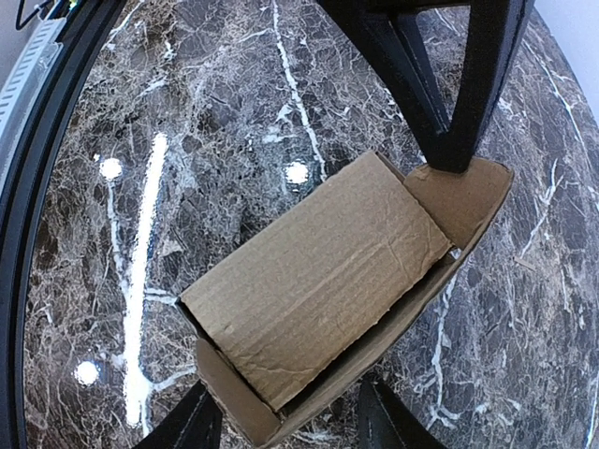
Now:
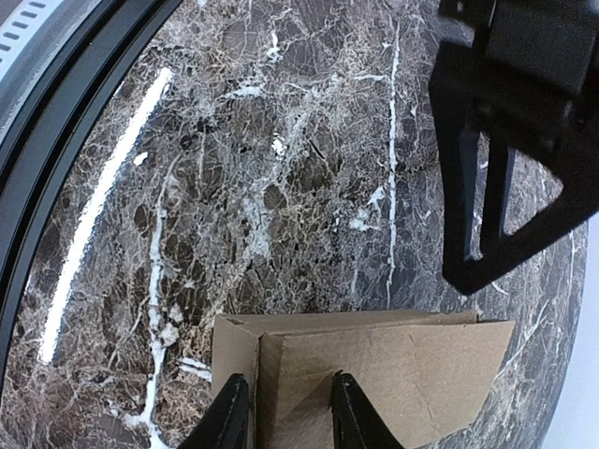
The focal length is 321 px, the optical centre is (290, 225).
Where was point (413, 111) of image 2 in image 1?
[303, 42]
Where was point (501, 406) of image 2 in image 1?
[550, 286]
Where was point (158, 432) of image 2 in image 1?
[141, 368]
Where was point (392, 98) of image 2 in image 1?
[279, 41]
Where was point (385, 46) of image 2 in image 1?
[262, 9]
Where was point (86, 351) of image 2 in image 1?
[75, 305]
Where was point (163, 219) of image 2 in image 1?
[113, 188]
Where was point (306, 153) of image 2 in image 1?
[209, 105]
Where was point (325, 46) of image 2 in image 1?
[209, 32]
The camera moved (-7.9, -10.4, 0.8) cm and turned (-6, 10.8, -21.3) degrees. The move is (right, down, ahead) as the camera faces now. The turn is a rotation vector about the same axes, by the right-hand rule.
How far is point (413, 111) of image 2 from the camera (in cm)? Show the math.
In image 1: (303, 42)
Lens distortion: too large to triangulate
Depth ≈ 26.6 cm
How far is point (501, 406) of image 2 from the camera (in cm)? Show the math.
In image 1: (550, 286)
Lens distortion: too large to triangulate
Depth ≈ 28.6 cm
